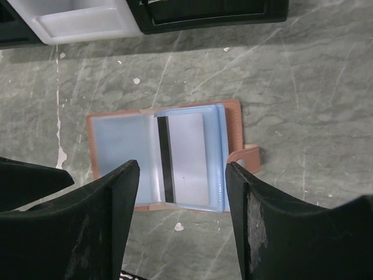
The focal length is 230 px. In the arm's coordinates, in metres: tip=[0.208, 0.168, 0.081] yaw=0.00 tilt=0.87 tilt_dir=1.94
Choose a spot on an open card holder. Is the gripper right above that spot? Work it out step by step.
Open card holder: at (117, 146)
Spot straight below the gripper: (212, 152)
Gap right in the picture ≈ -0.102 m
Gap up in the picture ≈ 0.000 m
Picture right, in the arm's axes = (cos(yaw), sin(yaw)) = (cos(0.00), sin(0.00)) = (1.000, 0.000)
Picture up, in the arm's axes = (-sin(yaw), cos(yaw)) = (0.000, 1.000)
Move = gap right × picture right + gap up × picture up = -0.102 × (1.000, 0.000) + 0.000 × (0.000, 1.000) = (-0.102, 0.000) m
Goal = tip + move = (0.208, 0.168) + (-0.102, 0.000) = (0.106, 0.168) m
Length of the move = √((-0.102)² + 0.000²) = 0.102 m
Lined up (within 0.02 m)? 0.102 ≥ 0.02, so no
